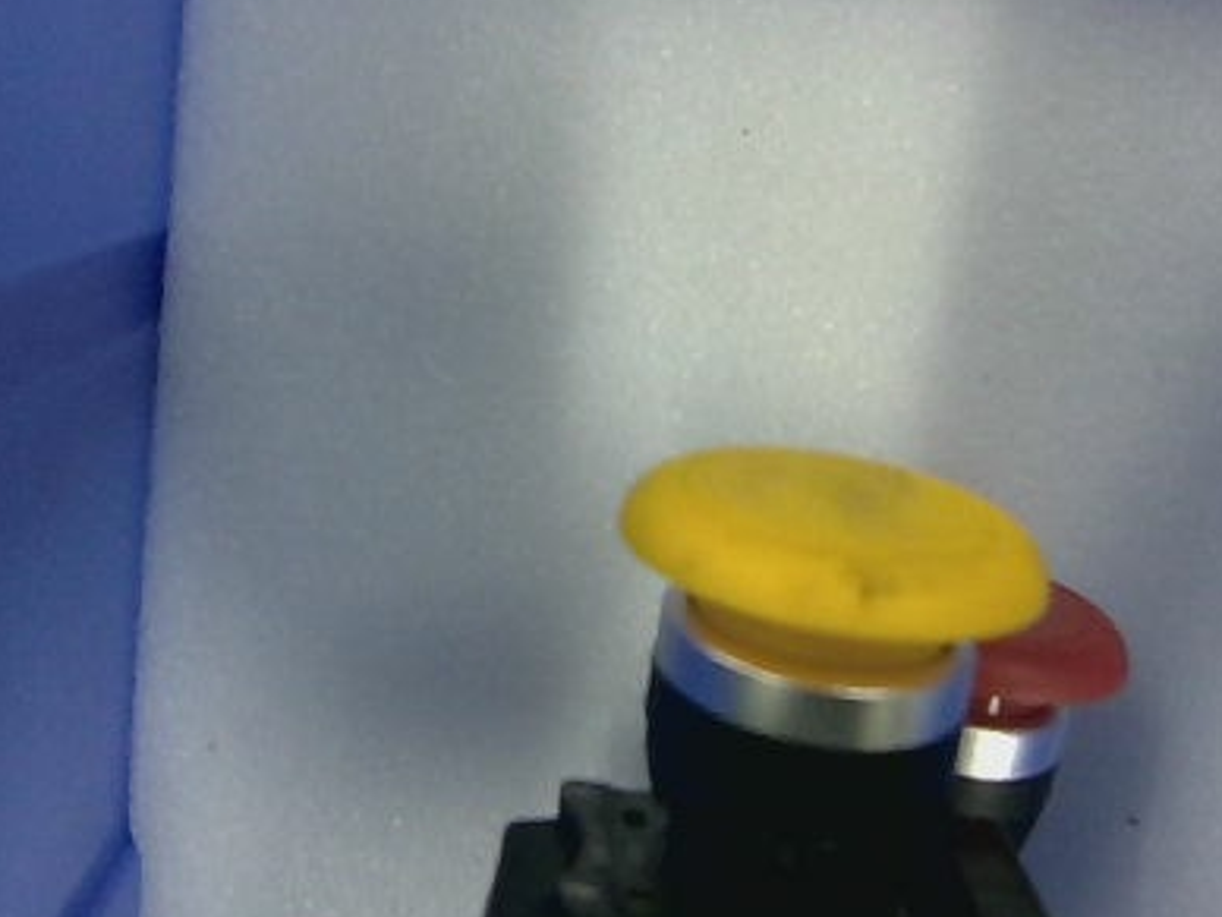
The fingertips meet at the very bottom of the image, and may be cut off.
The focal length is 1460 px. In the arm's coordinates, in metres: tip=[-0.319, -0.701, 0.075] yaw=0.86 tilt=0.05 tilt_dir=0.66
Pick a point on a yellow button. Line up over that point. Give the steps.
Yellow button: at (833, 546)
Where the gripper would land: (750, 905)
Error right in the picture ≈ 0.007 m
Error up in the picture ≈ 0.043 m
Picture right, in the arm's axes = (cos(yaw), sin(yaw)) = (cos(0.86), sin(0.86)) = (0.652, 0.758)
Picture up, in the arm's axes = (-sin(yaw), cos(yaw)) = (-0.758, 0.652)
Move = error right · picture right + error up · picture up = 0.007 · (0.652, 0.758) + 0.043 · (-0.758, 0.652) = (-0.028, 0.033) m
Goal = tip + move = (-0.319, -0.701) + (-0.028, 0.033) = (-0.347, -0.668) m
Length of the move = √((-0.028)² + 0.033²) = 0.043 m
Lined up before moving (within 0.02 m)? 0.043 ≥ 0.02, so no
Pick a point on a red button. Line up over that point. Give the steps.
Red button: at (1056, 660)
Where the gripper would land: (750, 905)
Error right in the picture ≈ 0.039 m
Error up in the picture ≈ 0.022 m
Picture right, in the arm's axes = (cos(yaw), sin(yaw)) = (cos(0.86), sin(0.86)) = (0.652, 0.758)
Picture up, in the arm's axes = (-sin(yaw), cos(yaw)) = (-0.758, 0.652)
Move = error right · picture right + error up · picture up = 0.039 · (0.652, 0.758) + 0.022 · (-0.758, 0.652) = (0.009, 0.044) m
Goal = tip + move = (-0.319, -0.701) + (0.009, 0.044) = (-0.310, -0.657) m
Length of the move = √(0.009² + 0.044²) = 0.045 m
Lined up before moving (within 0.02 m)? 0.045 ≥ 0.02, so no
